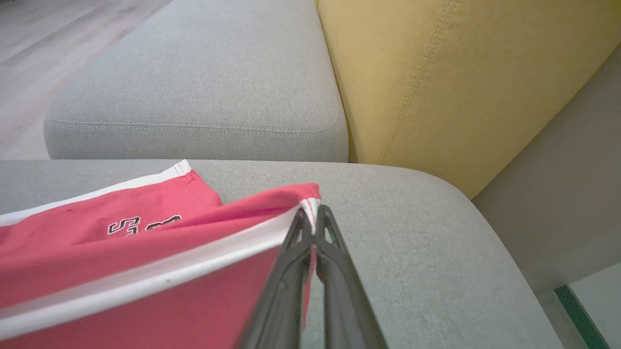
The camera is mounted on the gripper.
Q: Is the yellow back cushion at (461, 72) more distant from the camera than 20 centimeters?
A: yes
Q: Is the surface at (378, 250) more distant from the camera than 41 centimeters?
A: no
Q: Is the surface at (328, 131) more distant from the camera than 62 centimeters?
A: no
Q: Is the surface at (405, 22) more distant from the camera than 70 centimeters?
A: no
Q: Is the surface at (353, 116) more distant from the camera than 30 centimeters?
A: yes
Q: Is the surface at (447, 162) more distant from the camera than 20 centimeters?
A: yes
